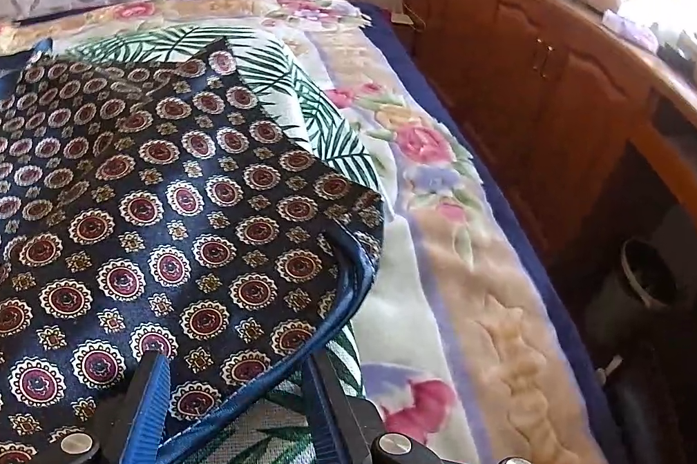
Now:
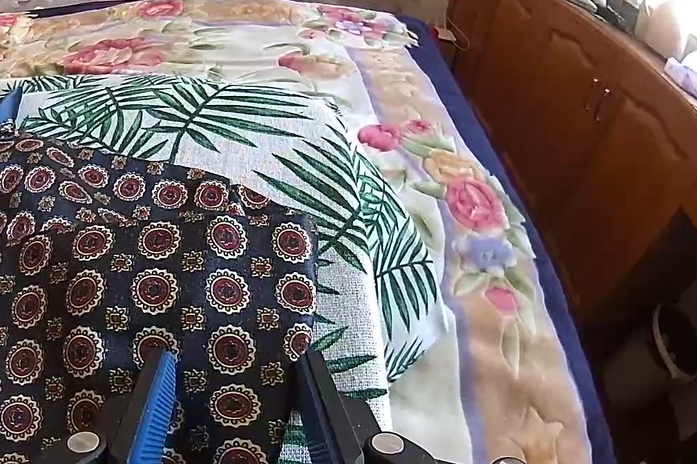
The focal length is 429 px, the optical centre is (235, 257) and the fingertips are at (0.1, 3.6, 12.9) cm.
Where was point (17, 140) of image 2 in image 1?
[53, 65]
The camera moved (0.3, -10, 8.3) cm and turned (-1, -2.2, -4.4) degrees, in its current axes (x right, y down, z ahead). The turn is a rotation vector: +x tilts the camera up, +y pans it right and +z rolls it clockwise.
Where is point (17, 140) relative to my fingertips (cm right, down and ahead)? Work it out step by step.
Same point in image 1: (53, 65)
Lens distortion: too large to triangulate
Estimated depth ≈ 18.9 cm
Right of the camera ≈ -10.9 cm
Down from the camera ≈ -5.9 cm
Offset = (right, down, depth) - fingertips = (-10.9, -5.9, 18.9) - (0.1, 3.6, 12.9) = (-11.0, -9.5, 6.0) cm
Between the fingers? no
